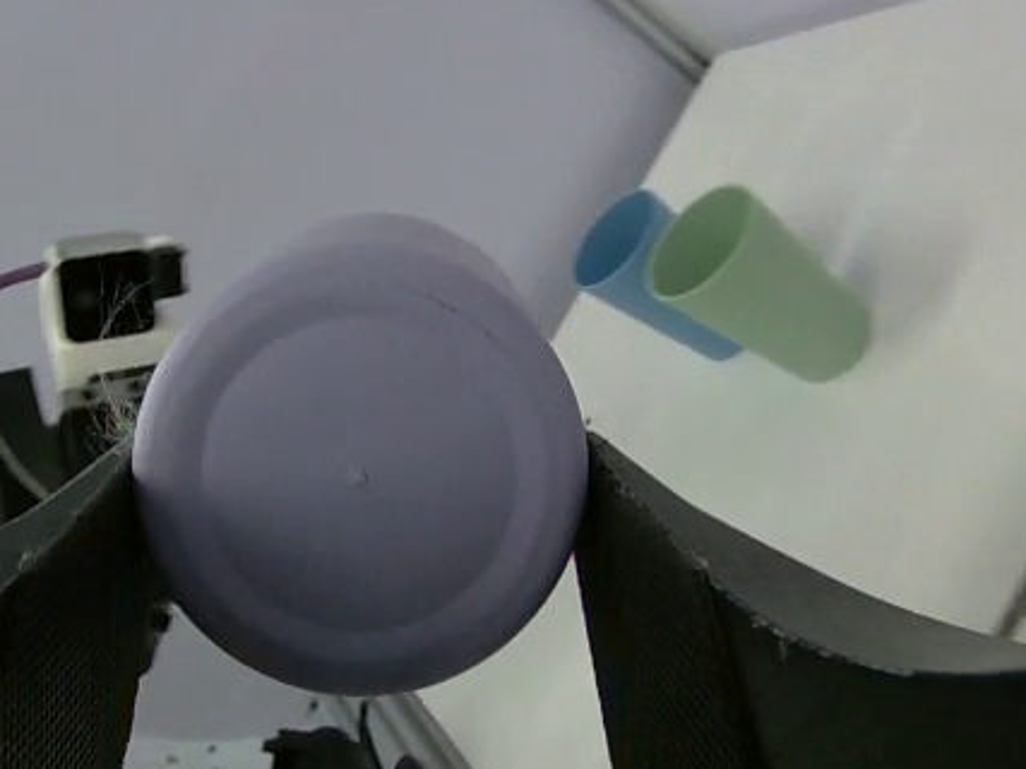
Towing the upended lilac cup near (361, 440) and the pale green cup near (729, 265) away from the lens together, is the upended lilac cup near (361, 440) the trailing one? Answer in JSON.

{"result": "yes"}

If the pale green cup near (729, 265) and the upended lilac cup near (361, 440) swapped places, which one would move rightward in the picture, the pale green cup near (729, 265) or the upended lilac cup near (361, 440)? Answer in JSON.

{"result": "the upended lilac cup"}

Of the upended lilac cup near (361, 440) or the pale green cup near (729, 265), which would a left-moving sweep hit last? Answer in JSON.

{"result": "the upended lilac cup"}

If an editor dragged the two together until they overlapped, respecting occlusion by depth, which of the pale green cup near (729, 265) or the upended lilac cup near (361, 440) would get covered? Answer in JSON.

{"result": "the pale green cup"}

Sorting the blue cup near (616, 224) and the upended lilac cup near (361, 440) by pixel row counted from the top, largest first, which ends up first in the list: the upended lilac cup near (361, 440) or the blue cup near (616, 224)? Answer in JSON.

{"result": "the upended lilac cup"}

